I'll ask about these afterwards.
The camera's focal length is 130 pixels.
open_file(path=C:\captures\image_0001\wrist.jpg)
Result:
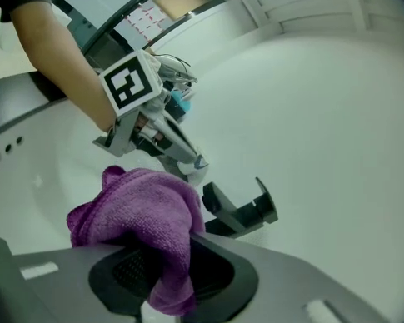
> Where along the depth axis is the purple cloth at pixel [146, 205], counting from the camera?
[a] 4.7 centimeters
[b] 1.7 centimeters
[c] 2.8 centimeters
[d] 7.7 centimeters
[d]
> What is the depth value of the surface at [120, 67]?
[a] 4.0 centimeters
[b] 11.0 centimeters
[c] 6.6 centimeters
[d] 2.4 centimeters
[b]
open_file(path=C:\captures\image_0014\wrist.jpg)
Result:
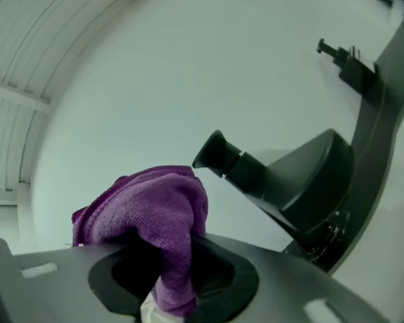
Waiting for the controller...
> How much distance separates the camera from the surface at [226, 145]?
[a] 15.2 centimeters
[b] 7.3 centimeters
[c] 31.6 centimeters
[a]
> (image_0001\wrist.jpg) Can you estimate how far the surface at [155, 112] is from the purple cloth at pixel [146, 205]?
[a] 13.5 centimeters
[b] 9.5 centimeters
[a]
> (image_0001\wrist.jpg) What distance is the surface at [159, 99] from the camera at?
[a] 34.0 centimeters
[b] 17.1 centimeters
[b]
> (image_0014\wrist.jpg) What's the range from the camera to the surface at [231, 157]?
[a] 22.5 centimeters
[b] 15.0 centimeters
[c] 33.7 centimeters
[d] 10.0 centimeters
[b]
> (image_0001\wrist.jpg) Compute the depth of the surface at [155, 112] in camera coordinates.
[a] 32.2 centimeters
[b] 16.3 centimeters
[b]
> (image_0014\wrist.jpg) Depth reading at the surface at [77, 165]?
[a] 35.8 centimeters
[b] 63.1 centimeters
[a]
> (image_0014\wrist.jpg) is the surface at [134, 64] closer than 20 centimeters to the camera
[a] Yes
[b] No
[b]
